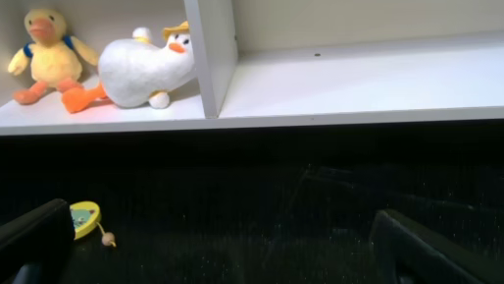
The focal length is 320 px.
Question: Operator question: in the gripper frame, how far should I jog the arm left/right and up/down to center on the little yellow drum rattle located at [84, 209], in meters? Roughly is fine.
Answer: left by 0.16 m / down by 0.18 m

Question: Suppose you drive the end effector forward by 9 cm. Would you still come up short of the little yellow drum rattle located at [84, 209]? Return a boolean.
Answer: true

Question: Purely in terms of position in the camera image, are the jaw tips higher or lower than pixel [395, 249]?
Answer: higher

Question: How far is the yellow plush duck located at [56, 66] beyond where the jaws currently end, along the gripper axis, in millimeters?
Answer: 333 mm

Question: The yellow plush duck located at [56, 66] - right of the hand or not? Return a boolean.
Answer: false

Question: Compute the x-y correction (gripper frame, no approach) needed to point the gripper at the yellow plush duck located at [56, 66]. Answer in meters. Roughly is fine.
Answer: left by 0.24 m / down by 0.08 m

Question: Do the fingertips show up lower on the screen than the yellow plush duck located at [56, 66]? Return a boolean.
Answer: true

